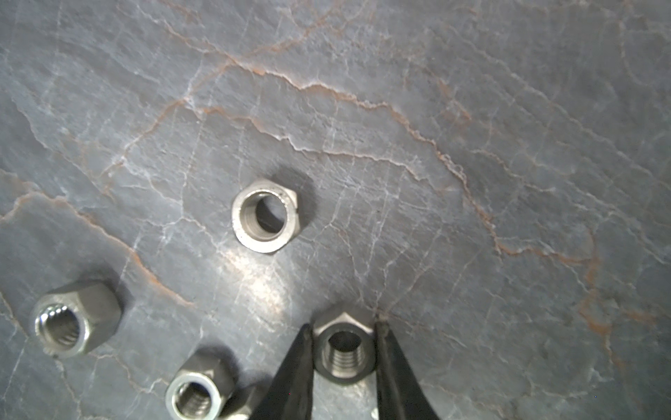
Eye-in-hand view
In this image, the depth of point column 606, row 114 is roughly 3.4 inches.
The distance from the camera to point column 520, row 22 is 3.4 inches.
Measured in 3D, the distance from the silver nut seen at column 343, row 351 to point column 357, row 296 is 0.9 inches.
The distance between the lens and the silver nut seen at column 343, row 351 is 3.8 inches.
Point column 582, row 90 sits 3.4 inches from the camera.
